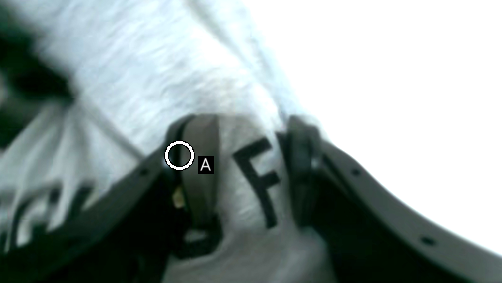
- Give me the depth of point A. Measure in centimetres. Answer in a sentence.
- The distance between the lens and point A is 8.8 centimetres.
